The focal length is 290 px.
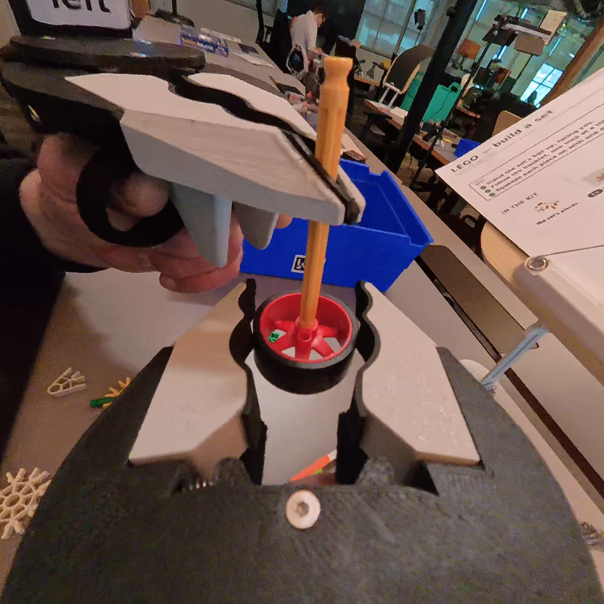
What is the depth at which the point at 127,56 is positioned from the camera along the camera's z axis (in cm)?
11.4

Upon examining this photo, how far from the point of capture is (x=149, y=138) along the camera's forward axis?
7.9 cm

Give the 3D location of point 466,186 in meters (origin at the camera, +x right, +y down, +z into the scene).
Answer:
(0.158, -0.111, 0.278)

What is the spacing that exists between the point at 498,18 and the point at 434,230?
1.894 meters

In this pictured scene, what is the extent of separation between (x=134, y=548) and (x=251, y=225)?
0.121 m

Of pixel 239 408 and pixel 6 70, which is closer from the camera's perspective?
pixel 239 408

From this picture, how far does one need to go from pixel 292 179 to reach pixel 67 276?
340 mm

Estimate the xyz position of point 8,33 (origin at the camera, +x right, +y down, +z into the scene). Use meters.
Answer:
(-3.140, -2.870, 3.228)

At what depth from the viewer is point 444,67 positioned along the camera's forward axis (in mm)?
834

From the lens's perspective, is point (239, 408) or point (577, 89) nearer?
point (239, 408)

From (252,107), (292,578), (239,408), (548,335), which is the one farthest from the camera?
(548,335)

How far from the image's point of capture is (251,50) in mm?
1928

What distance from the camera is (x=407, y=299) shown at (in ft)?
1.413

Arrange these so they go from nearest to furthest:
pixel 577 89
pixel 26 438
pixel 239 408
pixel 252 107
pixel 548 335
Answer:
pixel 239 408 < pixel 252 107 < pixel 26 438 < pixel 577 89 < pixel 548 335

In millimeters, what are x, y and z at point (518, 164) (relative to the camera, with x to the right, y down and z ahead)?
(196, -125, 261)

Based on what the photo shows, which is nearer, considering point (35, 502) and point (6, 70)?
point (6, 70)

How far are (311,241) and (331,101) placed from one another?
0.037 meters

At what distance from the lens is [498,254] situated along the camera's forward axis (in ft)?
0.763

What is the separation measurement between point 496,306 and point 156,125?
54.4 cm

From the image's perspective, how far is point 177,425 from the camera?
0.067 metres

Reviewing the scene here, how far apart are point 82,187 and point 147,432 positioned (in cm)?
8.9

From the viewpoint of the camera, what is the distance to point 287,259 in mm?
365

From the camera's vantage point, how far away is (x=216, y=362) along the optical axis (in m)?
0.085
